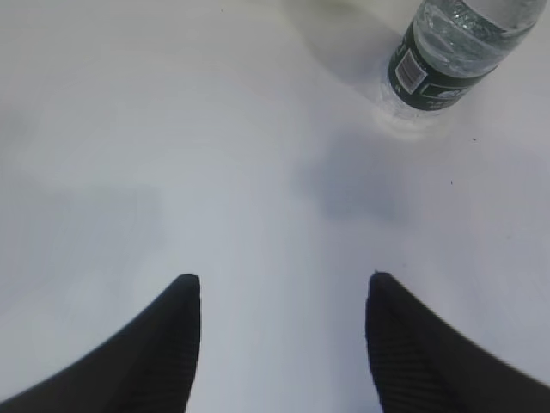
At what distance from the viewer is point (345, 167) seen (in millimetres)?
331

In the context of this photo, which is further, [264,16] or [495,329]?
[264,16]

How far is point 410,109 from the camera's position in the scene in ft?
1.047

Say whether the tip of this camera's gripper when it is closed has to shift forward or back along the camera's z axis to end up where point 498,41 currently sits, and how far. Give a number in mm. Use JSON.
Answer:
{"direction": "forward", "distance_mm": 109}

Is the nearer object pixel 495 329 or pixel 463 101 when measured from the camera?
pixel 495 329

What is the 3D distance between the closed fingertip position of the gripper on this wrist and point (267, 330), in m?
0.198

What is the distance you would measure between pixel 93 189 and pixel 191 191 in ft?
0.241

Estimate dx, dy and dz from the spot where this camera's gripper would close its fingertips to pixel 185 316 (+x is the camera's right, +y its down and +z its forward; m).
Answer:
(-0.024, -0.002, -0.019)

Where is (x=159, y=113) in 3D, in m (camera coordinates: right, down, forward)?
(-0.092, -0.063, 0.335)

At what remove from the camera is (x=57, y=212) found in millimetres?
318

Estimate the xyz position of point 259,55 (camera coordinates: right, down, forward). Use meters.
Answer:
(-0.013, -0.112, 0.347)

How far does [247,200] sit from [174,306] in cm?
22.8

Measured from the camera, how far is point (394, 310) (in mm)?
95

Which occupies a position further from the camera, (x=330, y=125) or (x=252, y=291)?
(x=330, y=125)

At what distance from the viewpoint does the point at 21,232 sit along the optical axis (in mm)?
314

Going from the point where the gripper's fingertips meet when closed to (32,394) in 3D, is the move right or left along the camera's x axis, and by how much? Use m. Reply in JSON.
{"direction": "left", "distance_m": 0.040}

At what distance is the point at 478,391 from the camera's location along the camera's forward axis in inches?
2.61

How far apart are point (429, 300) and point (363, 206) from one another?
8.4 cm

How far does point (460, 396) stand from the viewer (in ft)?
0.213

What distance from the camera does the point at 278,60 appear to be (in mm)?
347

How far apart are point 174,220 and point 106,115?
0.327 ft

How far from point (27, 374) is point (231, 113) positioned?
0.238 m

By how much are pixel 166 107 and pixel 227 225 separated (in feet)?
0.350

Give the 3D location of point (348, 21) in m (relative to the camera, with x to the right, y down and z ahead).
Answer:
(0.061, -0.143, 0.356)

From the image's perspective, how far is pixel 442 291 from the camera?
1.036ft
